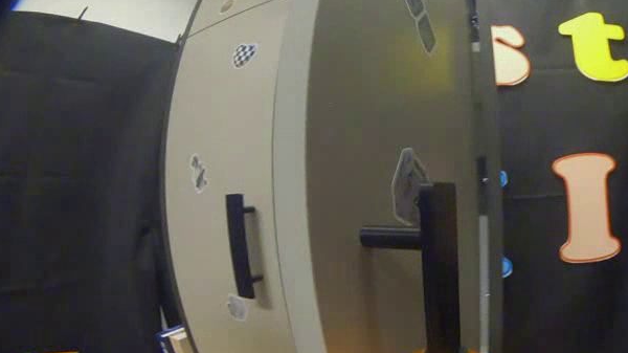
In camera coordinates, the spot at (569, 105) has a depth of 74.0 centimetres.
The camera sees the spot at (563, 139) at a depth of 73.6 centimetres.
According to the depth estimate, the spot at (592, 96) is 70.6 centimetres from the camera.
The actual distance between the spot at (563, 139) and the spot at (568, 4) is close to 60.7 centimetres.
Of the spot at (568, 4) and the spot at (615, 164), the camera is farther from the spot at (568, 4).
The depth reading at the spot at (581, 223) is 67.8 centimetres.
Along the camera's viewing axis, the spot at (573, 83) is 74.3 centimetres out.
